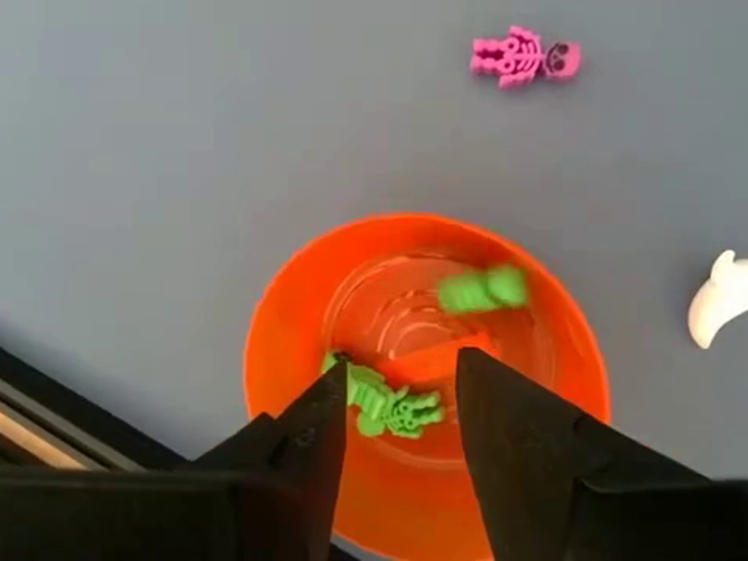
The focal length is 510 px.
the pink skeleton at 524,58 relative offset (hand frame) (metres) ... 0.049 to the right, 0.069 up and 0.084 forward
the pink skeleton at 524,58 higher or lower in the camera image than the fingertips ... higher
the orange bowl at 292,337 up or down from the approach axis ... down
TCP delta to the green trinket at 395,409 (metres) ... 0.010 to the right, 0.056 down and 0.070 forward
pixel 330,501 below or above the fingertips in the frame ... below
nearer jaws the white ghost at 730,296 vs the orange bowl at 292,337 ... orange bowl
